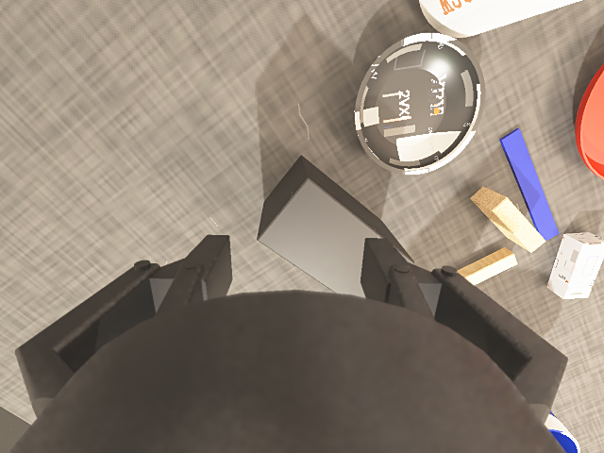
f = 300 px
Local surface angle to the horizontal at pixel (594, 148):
0°
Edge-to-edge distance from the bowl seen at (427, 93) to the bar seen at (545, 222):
3.9 centimeters
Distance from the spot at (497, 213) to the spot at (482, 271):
6.5 centimeters
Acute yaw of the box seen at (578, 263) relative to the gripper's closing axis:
86°
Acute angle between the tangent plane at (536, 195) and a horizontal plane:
0°
